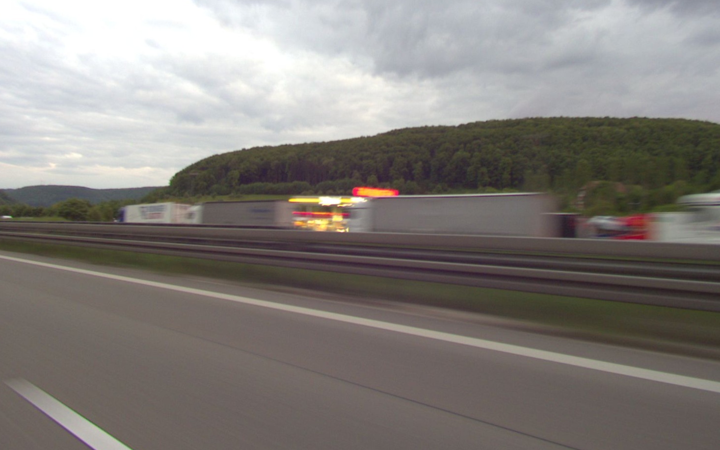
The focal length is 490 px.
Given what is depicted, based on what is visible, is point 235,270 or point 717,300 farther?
point 235,270

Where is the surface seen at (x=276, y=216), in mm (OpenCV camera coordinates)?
(-8281, -838, 47703)

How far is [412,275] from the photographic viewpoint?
7.80 m

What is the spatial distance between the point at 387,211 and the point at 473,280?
106ft

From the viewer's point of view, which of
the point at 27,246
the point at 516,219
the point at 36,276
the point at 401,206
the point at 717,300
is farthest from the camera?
the point at 401,206

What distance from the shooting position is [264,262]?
10.1 meters

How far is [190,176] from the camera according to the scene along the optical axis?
5370 cm

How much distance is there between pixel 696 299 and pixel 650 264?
3.01m

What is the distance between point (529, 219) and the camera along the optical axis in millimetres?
32028

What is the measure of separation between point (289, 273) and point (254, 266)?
1063mm

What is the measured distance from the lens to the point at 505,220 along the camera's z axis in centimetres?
3304

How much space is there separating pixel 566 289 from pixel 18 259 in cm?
1672

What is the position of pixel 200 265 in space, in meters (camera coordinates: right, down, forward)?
(-4.27, 1.05, 12.87)

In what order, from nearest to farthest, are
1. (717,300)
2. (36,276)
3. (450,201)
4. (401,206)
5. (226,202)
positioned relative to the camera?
1. (717,300)
2. (36,276)
3. (450,201)
4. (401,206)
5. (226,202)

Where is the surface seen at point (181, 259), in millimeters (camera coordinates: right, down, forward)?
(-4994, 932, 13451)

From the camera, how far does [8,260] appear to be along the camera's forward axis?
15371mm

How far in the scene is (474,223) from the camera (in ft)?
113

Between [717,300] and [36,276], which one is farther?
[36,276]

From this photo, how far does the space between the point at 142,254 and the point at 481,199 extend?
24.2 metres

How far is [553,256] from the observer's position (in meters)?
9.37

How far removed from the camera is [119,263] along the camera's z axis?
1389 cm

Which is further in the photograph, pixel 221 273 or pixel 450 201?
pixel 450 201

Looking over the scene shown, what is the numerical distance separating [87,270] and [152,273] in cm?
210
